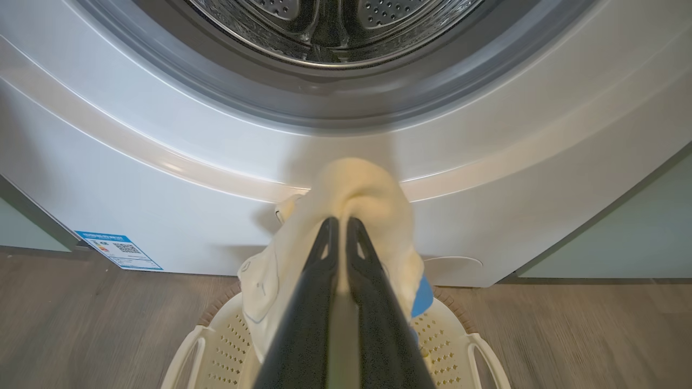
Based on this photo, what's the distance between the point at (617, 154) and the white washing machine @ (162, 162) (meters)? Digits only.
0.374
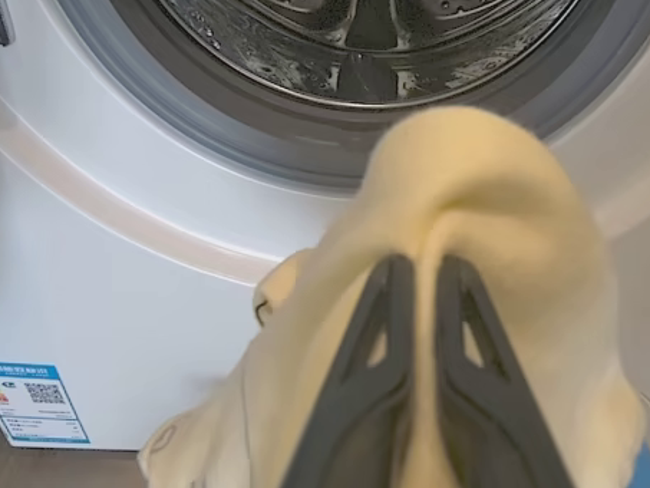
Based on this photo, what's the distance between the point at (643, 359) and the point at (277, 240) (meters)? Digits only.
0.282
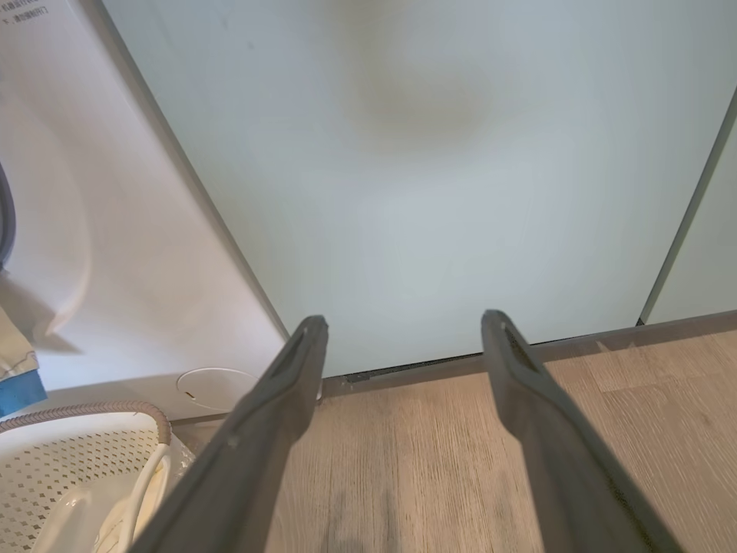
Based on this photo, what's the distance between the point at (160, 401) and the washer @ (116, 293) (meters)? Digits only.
0.208
